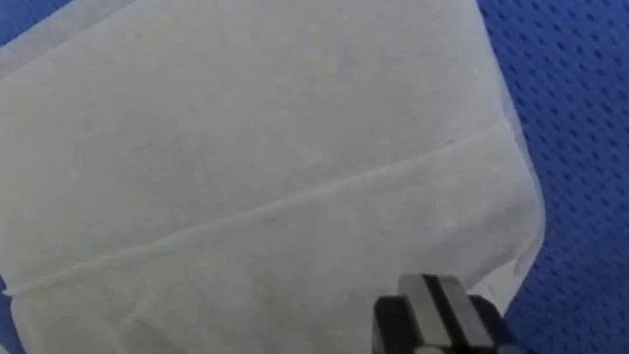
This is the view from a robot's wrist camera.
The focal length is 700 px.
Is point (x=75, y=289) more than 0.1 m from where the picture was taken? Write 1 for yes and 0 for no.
1
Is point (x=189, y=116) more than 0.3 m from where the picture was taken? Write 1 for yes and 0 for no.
0
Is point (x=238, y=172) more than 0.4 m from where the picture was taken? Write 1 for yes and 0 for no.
0
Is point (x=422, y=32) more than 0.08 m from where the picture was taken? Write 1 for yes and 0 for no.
1
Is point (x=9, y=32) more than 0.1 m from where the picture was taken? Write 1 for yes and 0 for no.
1
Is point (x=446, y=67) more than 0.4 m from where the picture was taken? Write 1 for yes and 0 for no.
0
